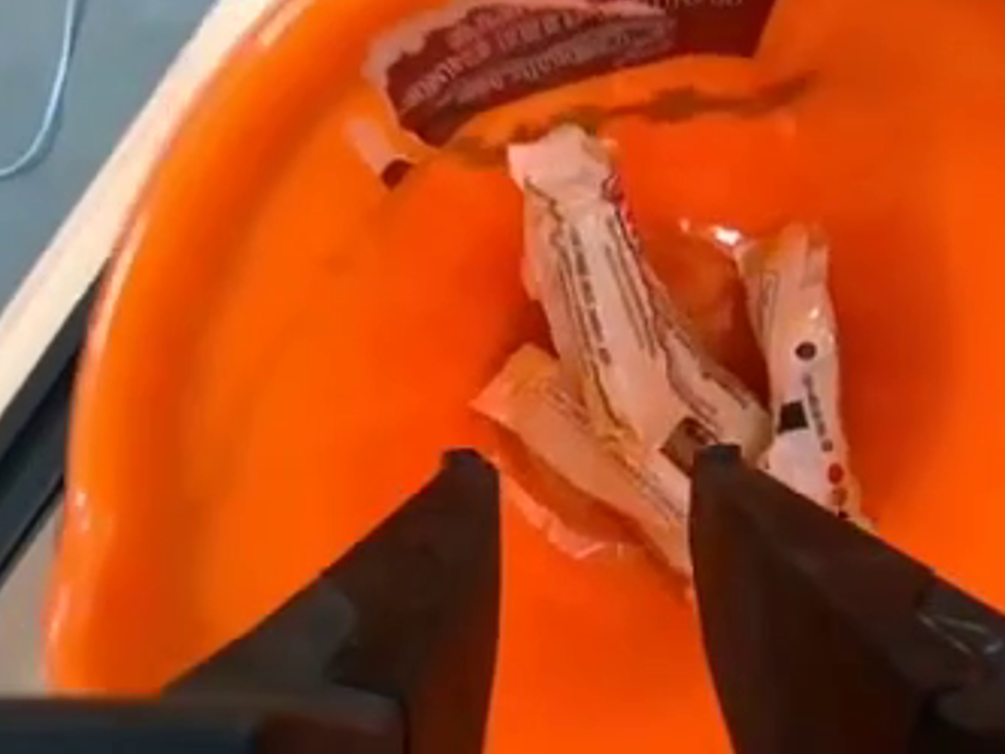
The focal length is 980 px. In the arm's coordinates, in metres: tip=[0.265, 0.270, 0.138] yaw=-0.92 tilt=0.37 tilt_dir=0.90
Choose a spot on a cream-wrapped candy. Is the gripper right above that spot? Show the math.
Cream-wrapped candy: at (616, 473)
Spot straight below the gripper: (603, 410)
Error right in the picture ≈ 0.003 m
Error up in the picture ≈ -0.015 m
Picture right, in the arm's axes = (cos(yaw), sin(yaw)) = (cos(-0.92), sin(-0.92)) = (0.606, -0.796)
Picture up, in the arm's axes = (-sin(yaw), cos(yaw)) = (0.796, 0.606)
Move = error right * picture right + error up * picture up = 0.003 * (0.606, -0.796) + (-0.015) * (0.796, 0.606) = (-0.010, -0.011) m
Goal = tip + move = (0.265, 0.270) + (-0.010, -0.011) = (0.255, 0.259) m
Length of the move = sqrt((-0.010)^2 + (-0.011)^2) = 0.015 m
Lined up (within 0.02 m)? 0.015 < 0.02, so yes
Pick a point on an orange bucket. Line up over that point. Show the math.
Orange bucket: at (885, 49)
Spot straight below the gripper: (603, 410)
Error right in the picture ≈ 0.044 m
Error up in the picture ≈ 0.062 m
Picture right, in the arm's axes = (cos(yaw), sin(yaw)) = (cos(-0.92), sin(-0.92)) = (0.606, -0.796)
Picture up, in the arm's axes = (-sin(yaw), cos(yaw)) = (0.796, 0.606)
Move = error right * picture right + error up * picture up = 0.044 * (0.606, -0.796) + 0.062 * (0.796, 0.606) = (0.076, 0.003) m
Goal = tip + move = (0.265, 0.270) + (0.076, 0.003) = (0.341, 0.273) m
Length of the move = sqrt(0.076^2 + 0.003^2) = 0.076 m
Lined up already (within 0.02 m)? 0.076 >= 0.02, so no
